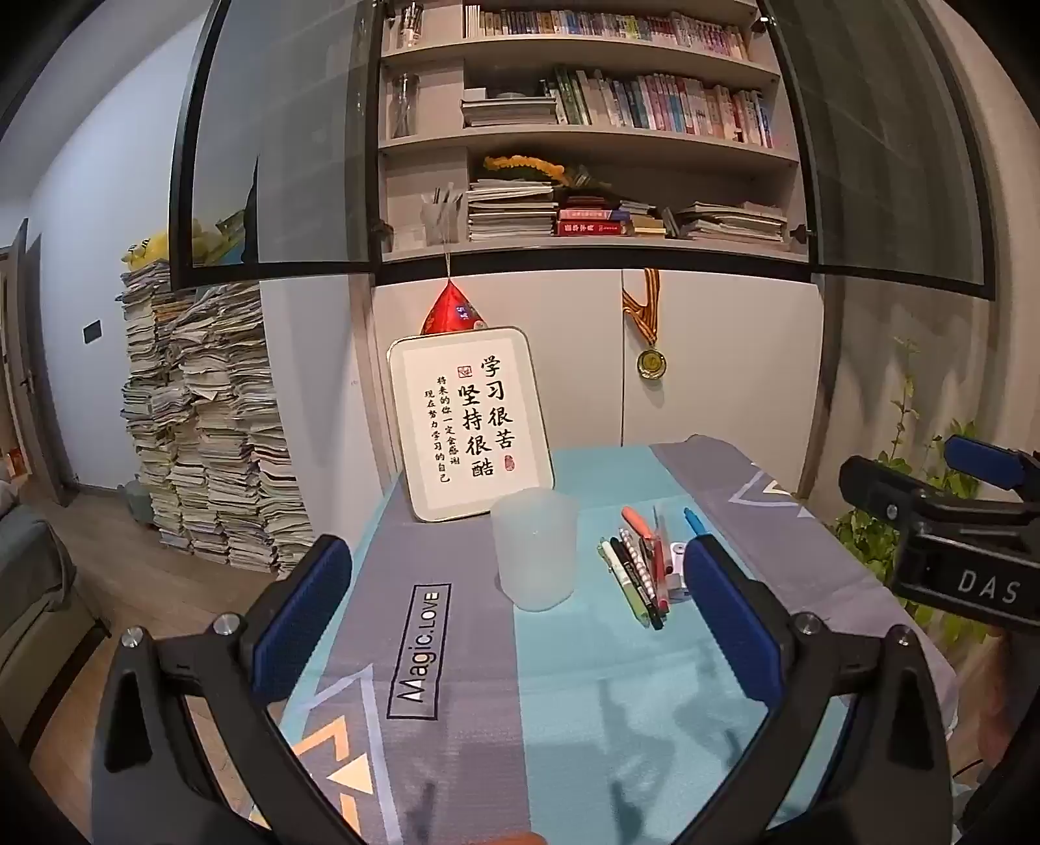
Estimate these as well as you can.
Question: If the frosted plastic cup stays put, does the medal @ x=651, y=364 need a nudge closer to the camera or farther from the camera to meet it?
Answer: closer

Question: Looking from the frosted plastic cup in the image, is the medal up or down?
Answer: up

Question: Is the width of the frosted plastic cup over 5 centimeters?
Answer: Yes

